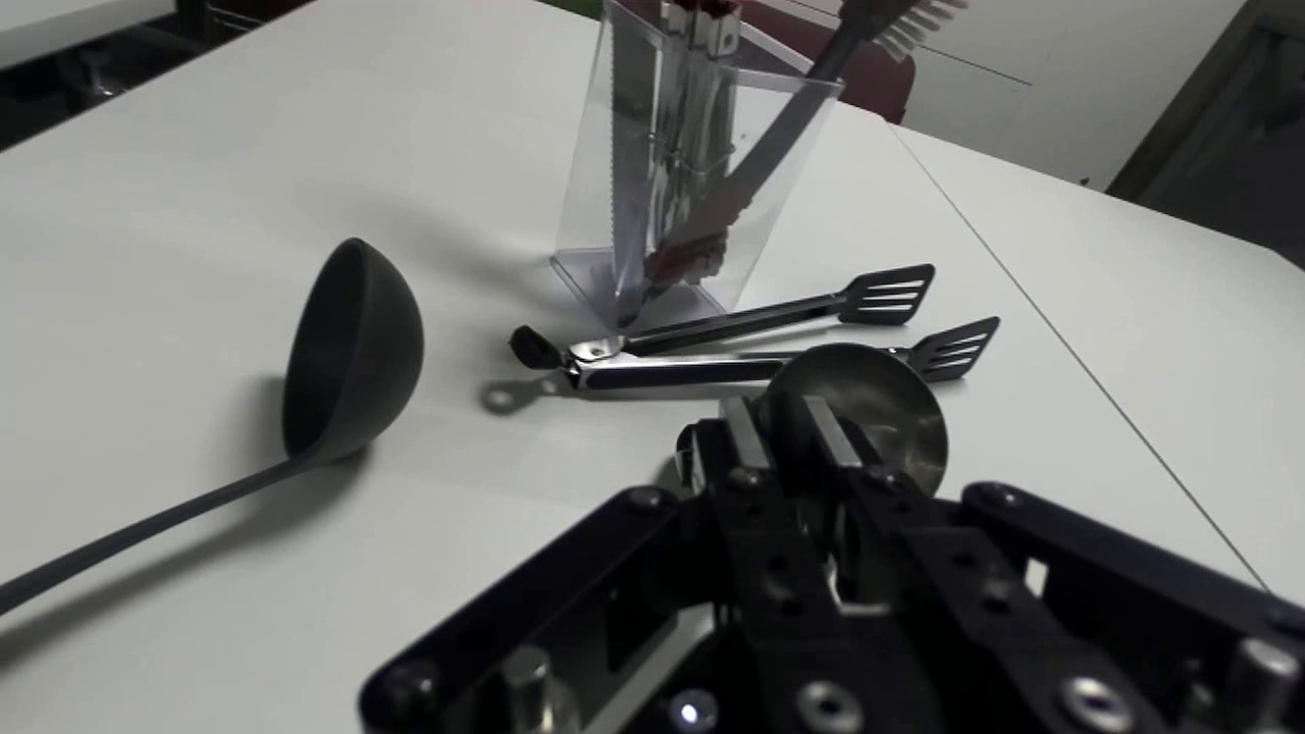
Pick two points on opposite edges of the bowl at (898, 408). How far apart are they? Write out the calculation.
True span ≈ 7.9 cm
Opposite edges: (793, 359), (947, 446)
Span in pixels = sqrt((947 - 793)^2 + (446 - 359)^2) = 177 px
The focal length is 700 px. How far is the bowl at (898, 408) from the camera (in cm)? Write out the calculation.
Distance = focal length * true span / span in pixels = 700 * 7.9 / 177 = 31.2 cm
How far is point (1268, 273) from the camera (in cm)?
103.1
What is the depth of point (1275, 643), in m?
0.085
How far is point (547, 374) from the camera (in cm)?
36.6
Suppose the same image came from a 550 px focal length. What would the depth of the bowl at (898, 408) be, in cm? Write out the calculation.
Distance = focal length * true span / span in pixels = 550 * 7.9 / 177 = 24.5 cm
